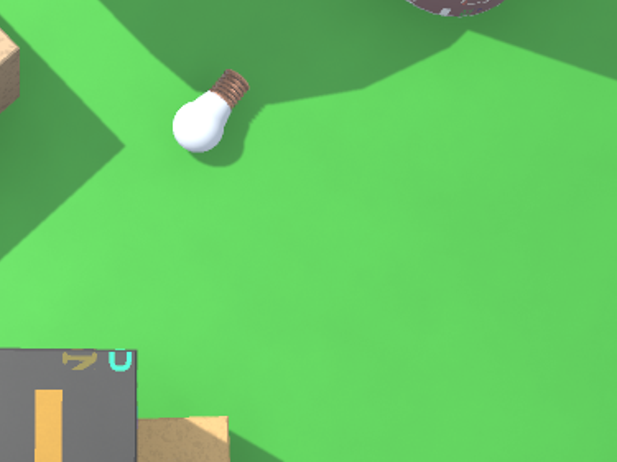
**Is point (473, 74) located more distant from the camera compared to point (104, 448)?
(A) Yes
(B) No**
(A) Yes

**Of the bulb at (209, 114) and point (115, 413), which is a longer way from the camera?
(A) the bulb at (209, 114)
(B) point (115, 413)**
(A) the bulb at (209, 114)

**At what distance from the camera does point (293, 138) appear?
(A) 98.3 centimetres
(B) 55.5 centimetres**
(B) 55.5 centimetres

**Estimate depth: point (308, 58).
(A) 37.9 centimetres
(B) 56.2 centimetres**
(B) 56.2 centimetres

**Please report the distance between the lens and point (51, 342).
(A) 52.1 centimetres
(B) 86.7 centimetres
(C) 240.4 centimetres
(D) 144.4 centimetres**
(A) 52.1 centimetres

